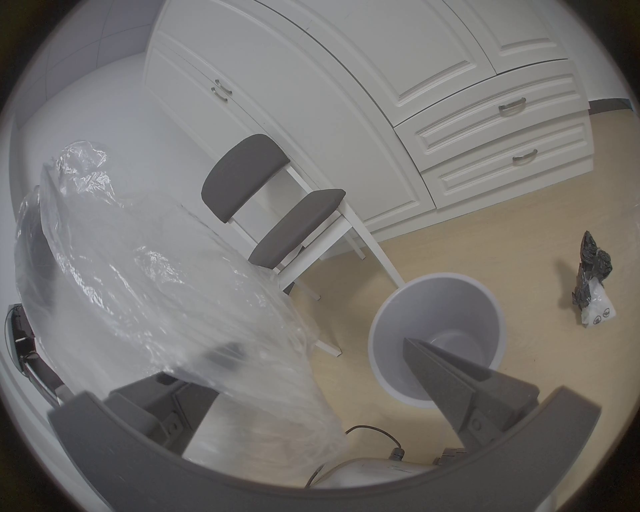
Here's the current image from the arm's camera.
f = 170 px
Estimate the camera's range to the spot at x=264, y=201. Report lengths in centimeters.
~94.8 centimeters
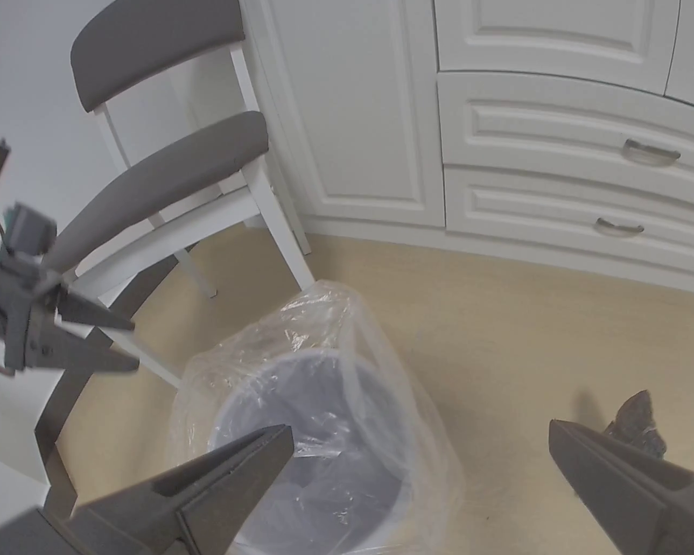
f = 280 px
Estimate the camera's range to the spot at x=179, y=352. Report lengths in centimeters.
~74.1 centimeters
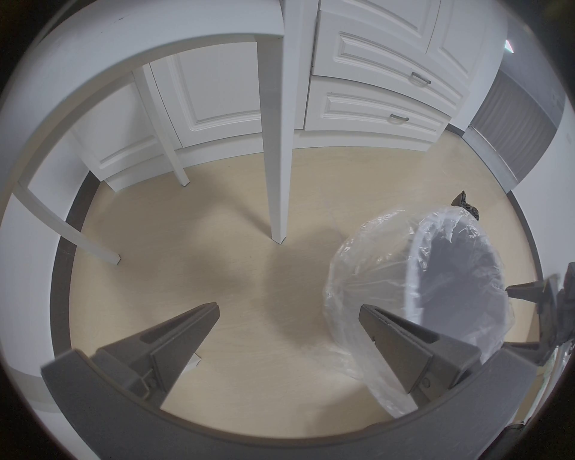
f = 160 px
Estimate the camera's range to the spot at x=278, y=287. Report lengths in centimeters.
~31.8 centimeters
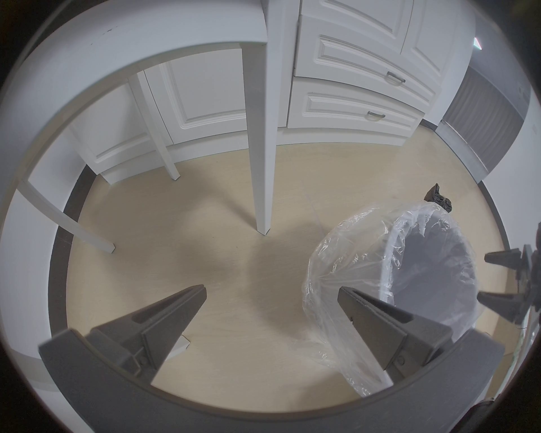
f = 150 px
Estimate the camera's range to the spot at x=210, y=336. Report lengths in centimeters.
~24.5 centimeters
